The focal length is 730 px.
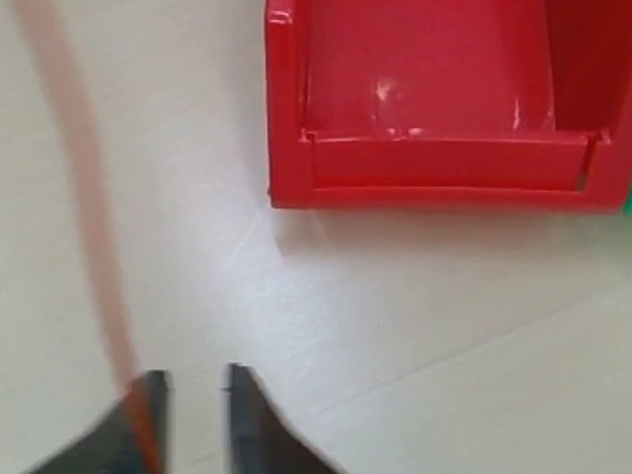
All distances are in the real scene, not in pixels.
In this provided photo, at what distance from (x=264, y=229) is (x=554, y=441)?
0.425ft

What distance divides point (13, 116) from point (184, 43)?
0.08m

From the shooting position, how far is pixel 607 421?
0.853ft

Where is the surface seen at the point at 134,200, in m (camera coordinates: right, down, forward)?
(-0.074, -0.015, 0.290)

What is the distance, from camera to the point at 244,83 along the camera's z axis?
1.017 feet

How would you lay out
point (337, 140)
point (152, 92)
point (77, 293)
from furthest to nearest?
point (152, 92)
point (77, 293)
point (337, 140)

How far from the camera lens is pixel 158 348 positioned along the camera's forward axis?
0.27 metres

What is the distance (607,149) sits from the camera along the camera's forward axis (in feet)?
0.81

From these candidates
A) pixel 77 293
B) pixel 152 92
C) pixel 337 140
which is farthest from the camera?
pixel 152 92

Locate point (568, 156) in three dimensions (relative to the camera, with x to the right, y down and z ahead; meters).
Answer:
(0.082, -0.026, 0.251)

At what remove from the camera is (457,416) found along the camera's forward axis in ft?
0.85

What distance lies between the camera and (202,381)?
26.3 cm

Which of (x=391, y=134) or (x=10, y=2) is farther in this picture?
(x=10, y=2)

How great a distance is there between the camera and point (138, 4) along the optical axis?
0.33m

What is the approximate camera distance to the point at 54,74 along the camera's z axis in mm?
312

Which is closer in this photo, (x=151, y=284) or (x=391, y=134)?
(x=391, y=134)

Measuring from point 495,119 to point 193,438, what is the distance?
17.1 cm

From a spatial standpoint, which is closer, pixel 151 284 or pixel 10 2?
pixel 151 284

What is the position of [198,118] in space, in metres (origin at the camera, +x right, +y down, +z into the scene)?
(-0.049, -0.050, 0.304)

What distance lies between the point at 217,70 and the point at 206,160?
0.04 m

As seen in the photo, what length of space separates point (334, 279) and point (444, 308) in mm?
42

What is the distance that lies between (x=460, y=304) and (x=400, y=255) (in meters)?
0.03

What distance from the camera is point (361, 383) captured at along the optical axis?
264mm
